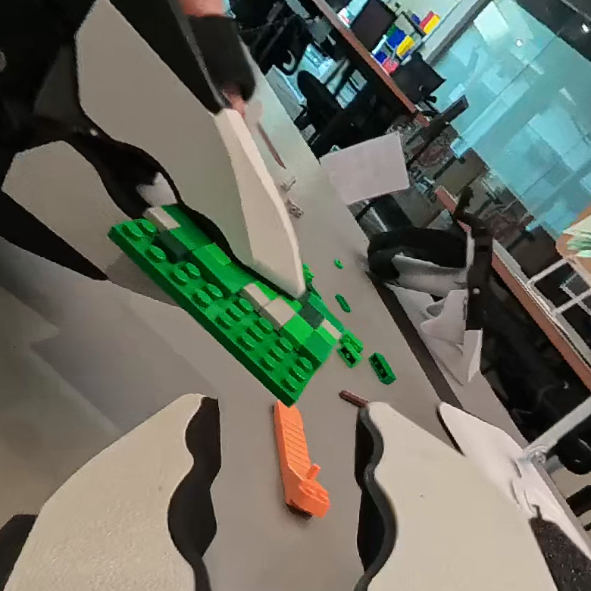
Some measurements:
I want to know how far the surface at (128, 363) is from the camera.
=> 24.2 cm.
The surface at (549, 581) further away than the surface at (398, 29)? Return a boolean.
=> False
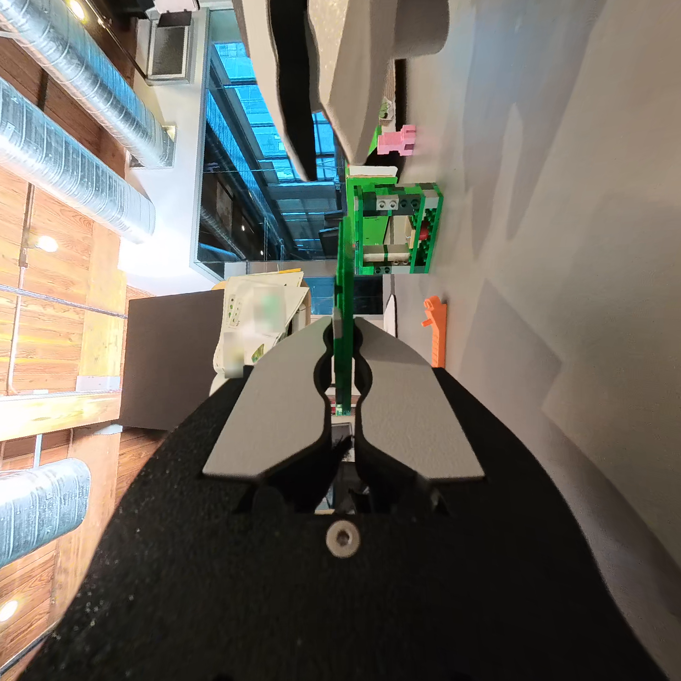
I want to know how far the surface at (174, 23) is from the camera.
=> 145.0 cm.
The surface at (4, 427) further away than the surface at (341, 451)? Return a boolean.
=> True
